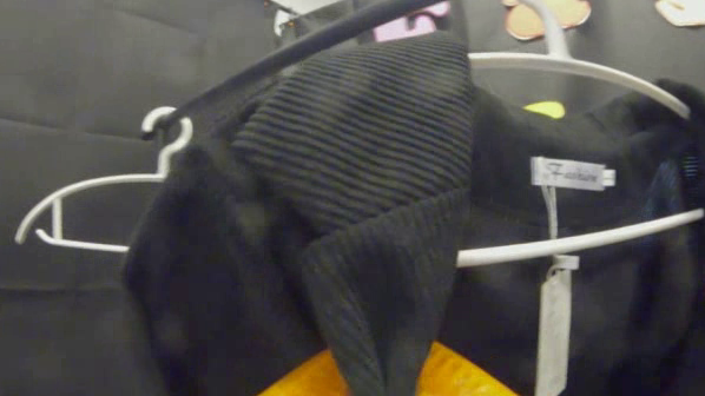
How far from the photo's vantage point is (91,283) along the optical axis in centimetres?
76.1

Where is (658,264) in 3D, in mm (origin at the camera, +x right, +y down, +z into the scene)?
(183, 55, 172)

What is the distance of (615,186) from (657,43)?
77.4 centimetres

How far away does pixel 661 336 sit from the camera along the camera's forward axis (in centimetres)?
16.0

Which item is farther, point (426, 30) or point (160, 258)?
point (426, 30)

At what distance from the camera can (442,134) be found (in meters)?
0.12

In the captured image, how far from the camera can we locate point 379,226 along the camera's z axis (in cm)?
10.4

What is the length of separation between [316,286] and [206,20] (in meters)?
1.29

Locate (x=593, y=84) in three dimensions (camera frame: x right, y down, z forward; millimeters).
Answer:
(549, -275, 693)

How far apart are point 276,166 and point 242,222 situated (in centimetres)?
3.0

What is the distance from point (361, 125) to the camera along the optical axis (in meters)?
0.11

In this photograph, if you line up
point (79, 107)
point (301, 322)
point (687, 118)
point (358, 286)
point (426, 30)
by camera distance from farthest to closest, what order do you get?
point (426, 30) → point (79, 107) → point (687, 118) → point (301, 322) → point (358, 286)

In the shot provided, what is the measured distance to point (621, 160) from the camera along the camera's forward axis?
0.601ft

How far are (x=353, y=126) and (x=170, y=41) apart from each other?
3.724 ft

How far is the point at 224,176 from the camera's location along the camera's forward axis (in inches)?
4.92

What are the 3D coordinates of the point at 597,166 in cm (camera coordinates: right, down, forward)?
(13.8, -1.5, 18.1)

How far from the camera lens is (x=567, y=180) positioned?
17.8 centimetres

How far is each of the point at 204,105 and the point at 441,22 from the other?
894 millimetres

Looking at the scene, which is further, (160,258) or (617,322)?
(617,322)

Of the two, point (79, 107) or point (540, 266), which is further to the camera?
point (79, 107)

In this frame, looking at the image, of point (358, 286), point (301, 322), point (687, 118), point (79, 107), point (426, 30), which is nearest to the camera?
point (358, 286)

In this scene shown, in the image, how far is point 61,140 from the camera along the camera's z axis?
27.35 inches

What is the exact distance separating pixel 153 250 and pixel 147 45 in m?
1.06
